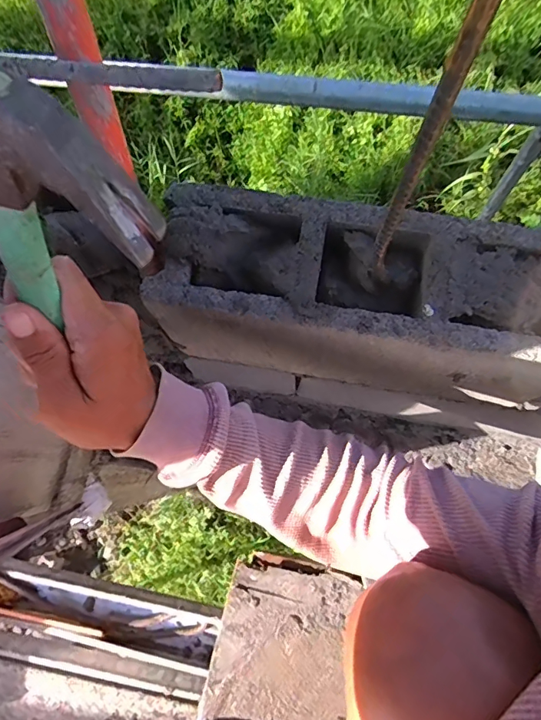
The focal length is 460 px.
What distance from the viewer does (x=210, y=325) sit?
1.454 ft

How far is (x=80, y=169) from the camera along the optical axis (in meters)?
0.169

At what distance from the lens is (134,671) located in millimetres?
654

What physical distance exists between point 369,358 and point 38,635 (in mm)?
626

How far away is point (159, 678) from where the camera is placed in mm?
649

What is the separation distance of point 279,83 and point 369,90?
6.39 inches

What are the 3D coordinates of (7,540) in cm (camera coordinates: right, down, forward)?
(-22.7, 15.5, 40.0)

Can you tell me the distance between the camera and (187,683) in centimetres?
64.9

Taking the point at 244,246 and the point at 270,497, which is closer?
the point at 270,497

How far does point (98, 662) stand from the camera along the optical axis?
65.0 centimetres

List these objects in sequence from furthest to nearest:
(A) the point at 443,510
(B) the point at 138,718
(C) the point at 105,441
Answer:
(B) the point at 138,718
(A) the point at 443,510
(C) the point at 105,441

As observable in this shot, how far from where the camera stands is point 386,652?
0.242m

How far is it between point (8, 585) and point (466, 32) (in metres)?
0.814

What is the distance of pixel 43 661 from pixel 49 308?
628 millimetres

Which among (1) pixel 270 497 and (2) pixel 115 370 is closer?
(2) pixel 115 370

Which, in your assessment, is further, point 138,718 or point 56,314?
point 138,718

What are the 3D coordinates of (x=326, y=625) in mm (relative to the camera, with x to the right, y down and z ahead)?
(78, 367, 639)

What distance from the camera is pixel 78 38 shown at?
0.256m

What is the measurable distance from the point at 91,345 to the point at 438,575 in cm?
24.5

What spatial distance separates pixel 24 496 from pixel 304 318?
0.460 m

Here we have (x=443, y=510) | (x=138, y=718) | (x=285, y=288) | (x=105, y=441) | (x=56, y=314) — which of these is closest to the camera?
(x=56, y=314)

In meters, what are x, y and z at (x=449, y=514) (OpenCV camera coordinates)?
(0.133, 0.114, 0.339)

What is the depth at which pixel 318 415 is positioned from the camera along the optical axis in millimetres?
804
